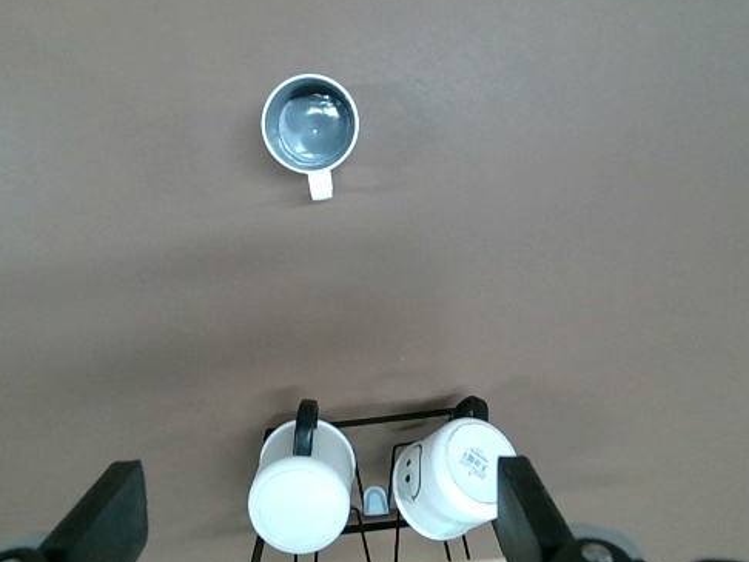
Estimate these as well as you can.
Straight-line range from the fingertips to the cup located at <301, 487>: 36.5 centimeters.
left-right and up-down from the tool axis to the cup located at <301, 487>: 3.7 centimeters left; 17.6 centimeters down.
